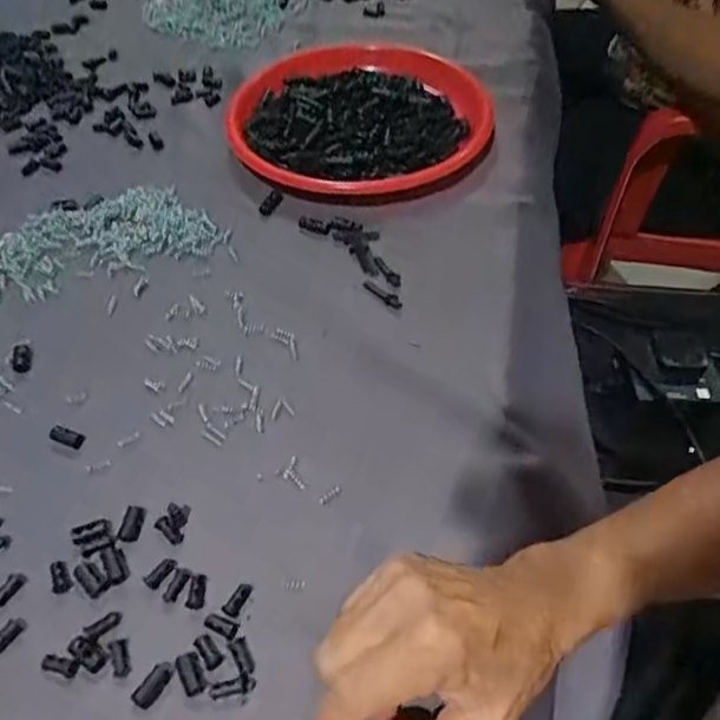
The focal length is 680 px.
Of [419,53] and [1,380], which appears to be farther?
[419,53]

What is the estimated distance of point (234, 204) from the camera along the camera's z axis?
0.548m

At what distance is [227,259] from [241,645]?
27.9 cm

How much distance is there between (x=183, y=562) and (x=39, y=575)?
0.244 feet

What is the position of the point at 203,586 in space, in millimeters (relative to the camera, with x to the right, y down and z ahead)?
(-80, 115, 346)

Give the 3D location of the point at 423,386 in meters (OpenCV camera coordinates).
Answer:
(0.039, 0.016, 0.415)

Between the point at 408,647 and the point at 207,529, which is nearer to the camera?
the point at 408,647

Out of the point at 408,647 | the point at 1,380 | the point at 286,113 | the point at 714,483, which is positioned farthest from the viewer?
the point at 286,113

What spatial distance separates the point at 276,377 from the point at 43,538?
0.524 feet

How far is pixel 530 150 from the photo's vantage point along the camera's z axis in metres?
0.699

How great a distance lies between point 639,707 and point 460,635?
184mm

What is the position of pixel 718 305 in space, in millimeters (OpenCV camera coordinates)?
(346, -53, 655)

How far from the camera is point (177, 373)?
437mm

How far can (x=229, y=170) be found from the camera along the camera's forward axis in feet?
1.885

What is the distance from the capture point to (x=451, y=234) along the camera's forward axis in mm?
528

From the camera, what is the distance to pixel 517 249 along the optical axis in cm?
56.0

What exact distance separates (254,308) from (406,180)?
6.08 inches

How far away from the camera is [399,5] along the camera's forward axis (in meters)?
0.739

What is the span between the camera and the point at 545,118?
26.70 inches

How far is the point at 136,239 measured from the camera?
515 millimetres

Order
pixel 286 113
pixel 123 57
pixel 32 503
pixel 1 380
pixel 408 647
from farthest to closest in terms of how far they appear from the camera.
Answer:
1. pixel 123 57
2. pixel 286 113
3. pixel 1 380
4. pixel 32 503
5. pixel 408 647

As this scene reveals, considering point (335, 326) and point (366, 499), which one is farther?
point (335, 326)

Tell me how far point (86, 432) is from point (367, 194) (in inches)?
10.33
